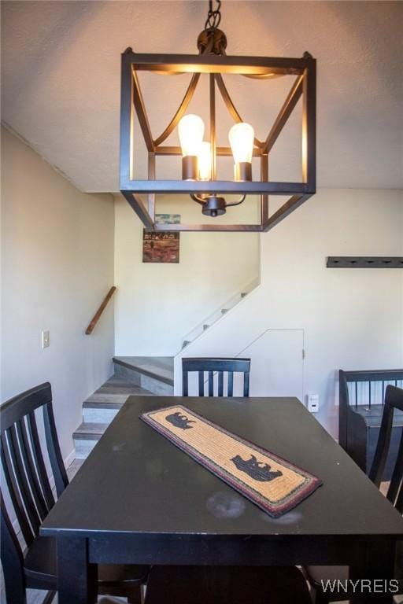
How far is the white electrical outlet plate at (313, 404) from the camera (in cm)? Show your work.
Endpoints: (312, 393), (312, 413)
Actual span ≈ 17.8 cm
Span in pixels = 413 - 393 = 20 px
Focal length ≈ 300 px
Distance = focal length * actual span / span in pixels = 300 * 17.8 / 20 = 267.0 cm
